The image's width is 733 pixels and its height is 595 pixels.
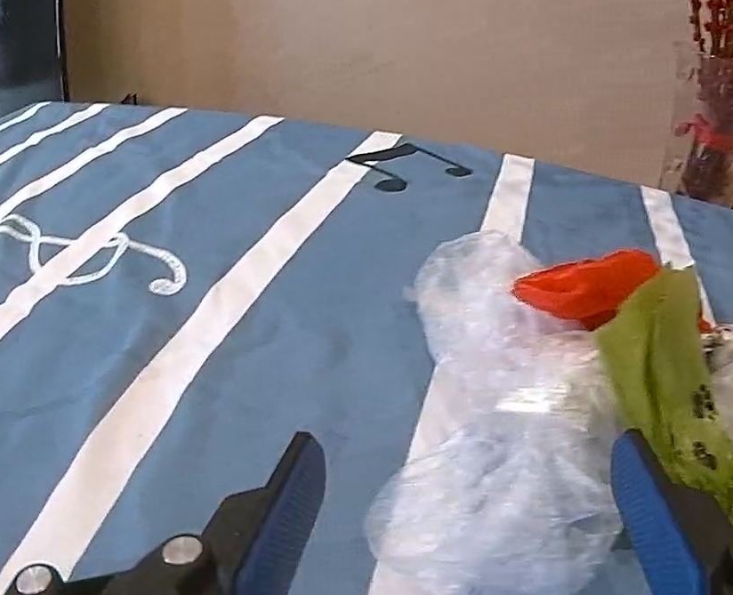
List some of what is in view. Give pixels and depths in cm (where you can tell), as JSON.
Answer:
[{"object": "clear plastic bag", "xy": [501, 502]}, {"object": "red bag", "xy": [590, 284], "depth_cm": 20.8}, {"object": "blue striped tablecloth", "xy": [118, 368], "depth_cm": 24.9}, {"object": "olive-green bag", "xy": [661, 359], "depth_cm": 17.7}]

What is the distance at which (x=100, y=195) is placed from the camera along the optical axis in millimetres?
409

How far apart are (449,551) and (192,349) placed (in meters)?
0.163

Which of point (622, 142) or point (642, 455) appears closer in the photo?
point (642, 455)

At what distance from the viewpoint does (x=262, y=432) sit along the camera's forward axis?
0.730ft

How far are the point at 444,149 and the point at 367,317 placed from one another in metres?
0.273

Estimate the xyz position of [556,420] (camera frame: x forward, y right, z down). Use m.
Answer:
(0.166, 0.060, 0.040)

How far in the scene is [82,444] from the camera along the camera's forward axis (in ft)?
0.689

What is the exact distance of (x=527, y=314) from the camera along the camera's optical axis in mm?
212

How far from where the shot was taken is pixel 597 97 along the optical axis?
30.44 inches

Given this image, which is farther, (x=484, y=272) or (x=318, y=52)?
(x=318, y=52)

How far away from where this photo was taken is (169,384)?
243 mm

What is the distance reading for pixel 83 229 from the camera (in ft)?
1.187

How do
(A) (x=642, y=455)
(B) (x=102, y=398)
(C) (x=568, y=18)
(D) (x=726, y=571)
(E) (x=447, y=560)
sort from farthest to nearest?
(C) (x=568, y=18)
(B) (x=102, y=398)
(E) (x=447, y=560)
(A) (x=642, y=455)
(D) (x=726, y=571)

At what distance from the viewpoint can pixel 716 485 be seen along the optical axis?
171 mm

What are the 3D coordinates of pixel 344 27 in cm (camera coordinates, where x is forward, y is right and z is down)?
(84.9, -5.2, -45.5)

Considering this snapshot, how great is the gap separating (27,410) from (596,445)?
0.247m

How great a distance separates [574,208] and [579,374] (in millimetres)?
268
